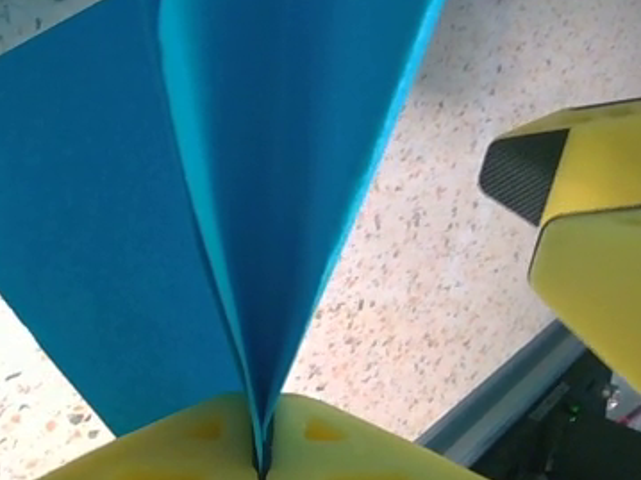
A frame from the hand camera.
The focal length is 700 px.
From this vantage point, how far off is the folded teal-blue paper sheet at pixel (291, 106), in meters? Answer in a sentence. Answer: The folded teal-blue paper sheet at pixel (291, 106) sits 0.083 m from the camera.
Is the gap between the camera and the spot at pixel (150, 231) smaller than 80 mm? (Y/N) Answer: N
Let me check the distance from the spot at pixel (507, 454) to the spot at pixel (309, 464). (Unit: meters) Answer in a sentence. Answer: Taking depth into account, the spot at pixel (507, 454) and the spot at pixel (309, 464) are 0.347 m apart.
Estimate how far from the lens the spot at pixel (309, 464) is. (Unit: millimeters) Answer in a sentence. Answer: Along the camera's viewing axis, the spot at pixel (309, 464) is 74 mm out.
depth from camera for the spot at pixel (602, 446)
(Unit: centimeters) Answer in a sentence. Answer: Looking through the camera, the spot at pixel (602, 446) is about 40.6 cm away.
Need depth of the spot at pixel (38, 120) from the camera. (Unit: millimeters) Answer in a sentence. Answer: Looking through the camera, the spot at pixel (38, 120) is about 106 mm away.
